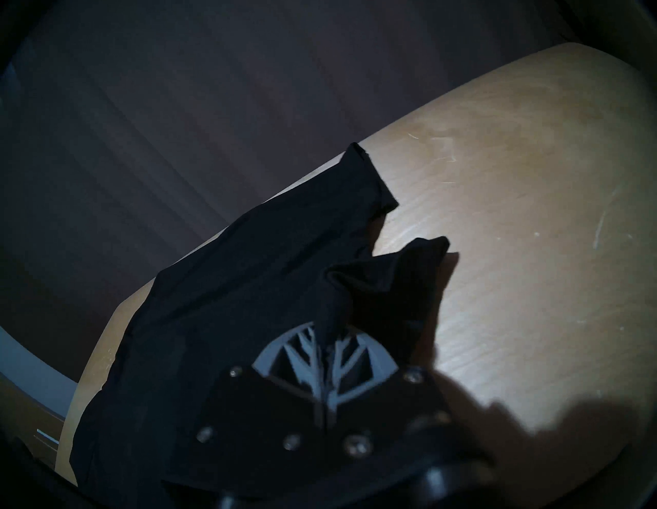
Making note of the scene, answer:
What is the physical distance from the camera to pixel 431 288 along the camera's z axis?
143mm

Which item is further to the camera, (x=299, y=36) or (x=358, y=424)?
(x=299, y=36)

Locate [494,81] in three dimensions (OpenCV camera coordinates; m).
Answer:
(0.233, -0.236, 0.291)

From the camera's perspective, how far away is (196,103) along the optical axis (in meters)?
0.810

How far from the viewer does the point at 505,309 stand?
0.124 metres

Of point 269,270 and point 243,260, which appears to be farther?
point 243,260

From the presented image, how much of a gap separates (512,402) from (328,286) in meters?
0.099

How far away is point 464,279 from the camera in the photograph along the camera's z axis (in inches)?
5.86

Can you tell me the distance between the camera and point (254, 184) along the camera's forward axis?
1.014m

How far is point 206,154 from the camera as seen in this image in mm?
924

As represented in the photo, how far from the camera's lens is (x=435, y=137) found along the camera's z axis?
10.89 inches

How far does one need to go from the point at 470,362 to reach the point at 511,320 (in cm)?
3.1

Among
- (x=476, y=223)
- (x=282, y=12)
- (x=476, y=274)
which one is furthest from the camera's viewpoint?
(x=282, y=12)

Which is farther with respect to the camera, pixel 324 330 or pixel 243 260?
pixel 243 260

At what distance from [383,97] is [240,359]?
90.5 centimetres

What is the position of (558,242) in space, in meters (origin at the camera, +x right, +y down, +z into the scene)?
(0.138, -0.006, 0.127)

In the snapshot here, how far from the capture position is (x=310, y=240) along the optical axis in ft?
0.822

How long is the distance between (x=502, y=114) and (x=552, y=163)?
109 mm

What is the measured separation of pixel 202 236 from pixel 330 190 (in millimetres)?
1037

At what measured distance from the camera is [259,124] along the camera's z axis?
869 mm

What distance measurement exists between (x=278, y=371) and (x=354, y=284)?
0.180 feet

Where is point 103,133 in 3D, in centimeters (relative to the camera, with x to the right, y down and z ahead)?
(-88.0, -47.4, 82.2)

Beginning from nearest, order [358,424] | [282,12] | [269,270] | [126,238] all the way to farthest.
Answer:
[358,424] → [269,270] → [282,12] → [126,238]
